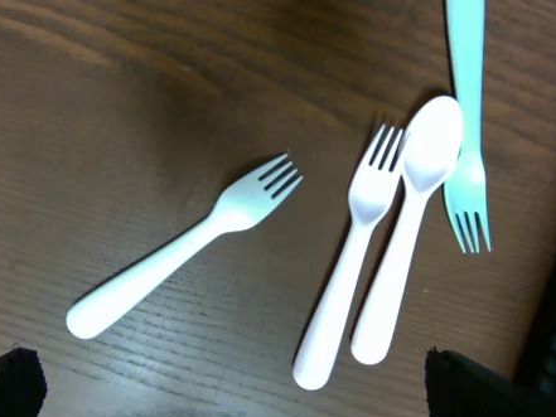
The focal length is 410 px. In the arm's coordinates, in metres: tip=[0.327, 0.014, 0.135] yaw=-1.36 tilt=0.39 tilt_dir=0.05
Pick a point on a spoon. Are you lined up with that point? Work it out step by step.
Spoon: at (433, 134)
Where the gripper would land: (211, 267)
Error right in the picture ~ 0.125 m
Error up in the picture ~ 0.078 m
Picture right, in the arm's axes = (cos(yaw), sin(yaw)) = (cos(-1.36), sin(-1.36)) = (0.209, -0.978)
Picture up, in the arm's axes = (-sin(yaw), cos(yaw)) = (0.978, 0.209)
Move = error right * picture right + error up * picture up = 0.125 * (0.209, -0.978) + 0.078 * (0.978, 0.209) = (0.102, -0.106) m
Goal = tip + move = (0.327, 0.014) + (0.102, -0.106) = (0.429, -0.092) m
Length of the move = sqrt(0.102**2 + (-0.106)**2) = 0.147 m
Lined up (within 0.02 m)? 0.147 >= 0.02, so no
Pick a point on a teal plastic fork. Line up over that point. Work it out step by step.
Teal plastic fork: at (467, 184)
Where the gripper would land: (211, 267)
Error right in the picture ~ 0.150 m
Error up in the picture ~ 0.050 m
Picture right, in the arm's axes = (cos(yaw), sin(yaw)) = (cos(-1.36), sin(-1.36)) = (0.209, -0.978)
Picture up, in the arm's axes = (-sin(yaw), cos(yaw)) = (0.978, 0.209)
Move = error right * picture right + error up * picture up = 0.150 * (0.209, -0.978) + 0.050 * (0.978, 0.209) = (0.080, -0.136) m
Goal = tip + move = (0.327, 0.014) + (0.080, -0.136) = (0.407, -0.122) m
Length of the move = sqrt(0.080**2 + (-0.136)**2) = 0.158 m
Lined up to begin with (within 0.02 m)? 0.158 >= 0.02, so no
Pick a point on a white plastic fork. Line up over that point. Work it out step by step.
White plastic fork: at (373, 184)
Where the gripper would land: (211, 267)
Error right in the picture ~ 0.093 m
Error up in the picture ~ 0.050 m
Picture right, in the arm's axes = (cos(yaw), sin(yaw)) = (cos(-1.36), sin(-1.36)) = (0.209, -0.978)
Picture up, in the arm's axes = (-sin(yaw), cos(yaw)) = (0.978, 0.209)
Move = error right * picture right + error up * picture up = 0.093 * (0.209, -0.978) + 0.050 * (0.978, 0.209) = (0.068, -0.081) m
Goal = tip + move = (0.327, 0.014) + (0.068, -0.081) = (0.395, -0.067) m
Length of the move = sqrt(0.068**2 + (-0.081)**2) = 0.106 m
Lined up to begin with (within 0.02 m)? 0.106 >= 0.02, so no
